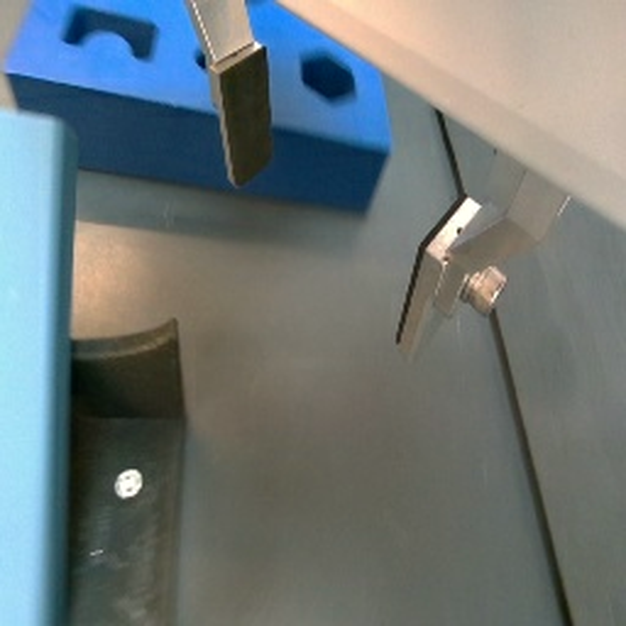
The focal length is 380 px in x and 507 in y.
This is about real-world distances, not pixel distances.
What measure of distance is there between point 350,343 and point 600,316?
0.154 metres

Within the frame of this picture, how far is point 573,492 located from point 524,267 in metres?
0.115

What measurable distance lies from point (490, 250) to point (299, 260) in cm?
17.4

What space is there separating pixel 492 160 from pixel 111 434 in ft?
1.024

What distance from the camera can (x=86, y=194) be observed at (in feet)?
0.803

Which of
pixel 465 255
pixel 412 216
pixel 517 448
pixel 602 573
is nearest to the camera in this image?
pixel 465 255

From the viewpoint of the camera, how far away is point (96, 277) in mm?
224

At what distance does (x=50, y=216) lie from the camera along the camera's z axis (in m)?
0.127

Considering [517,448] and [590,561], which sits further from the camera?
[517,448]

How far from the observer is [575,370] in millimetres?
233

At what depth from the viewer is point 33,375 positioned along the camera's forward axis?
12.6cm

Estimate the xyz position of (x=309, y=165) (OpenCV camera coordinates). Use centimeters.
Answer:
(0.2, -7.5, 25.8)

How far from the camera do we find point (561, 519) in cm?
21.6

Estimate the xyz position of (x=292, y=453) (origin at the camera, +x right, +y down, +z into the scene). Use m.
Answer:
(-0.007, 0.058, 0.210)

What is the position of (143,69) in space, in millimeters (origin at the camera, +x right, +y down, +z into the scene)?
(-98, -110, 228)

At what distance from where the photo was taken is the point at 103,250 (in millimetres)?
232

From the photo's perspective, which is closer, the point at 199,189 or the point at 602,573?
the point at 602,573

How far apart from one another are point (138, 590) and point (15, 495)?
0.064 m

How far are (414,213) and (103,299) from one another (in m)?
0.228

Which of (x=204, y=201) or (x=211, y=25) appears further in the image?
(x=204, y=201)

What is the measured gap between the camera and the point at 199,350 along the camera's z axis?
0.725 feet

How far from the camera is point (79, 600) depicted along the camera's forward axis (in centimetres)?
15.8

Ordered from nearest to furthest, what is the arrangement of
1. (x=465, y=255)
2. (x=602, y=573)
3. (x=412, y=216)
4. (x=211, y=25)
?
(x=465, y=255) → (x=211, y=25) → (x=602, y=573) → (x=412, y=216)
